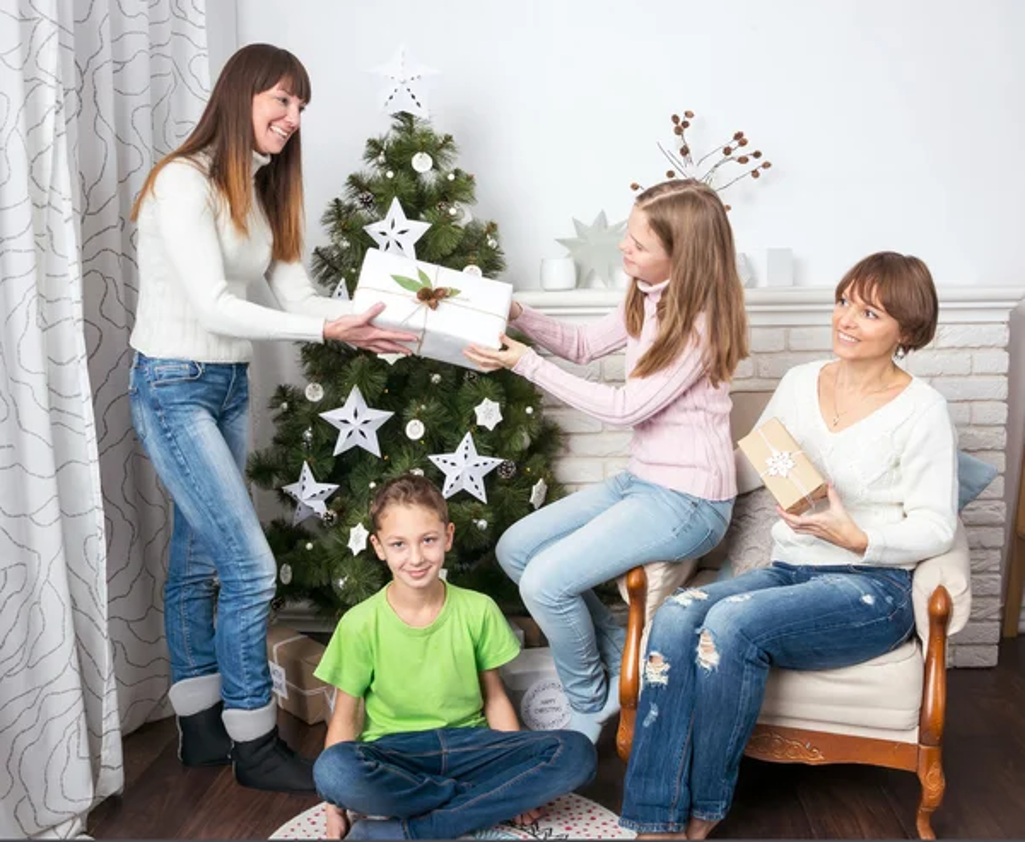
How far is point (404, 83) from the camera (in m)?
2.826
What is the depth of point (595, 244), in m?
3.154
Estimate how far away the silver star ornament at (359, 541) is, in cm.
264.3
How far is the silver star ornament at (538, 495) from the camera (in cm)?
284.0
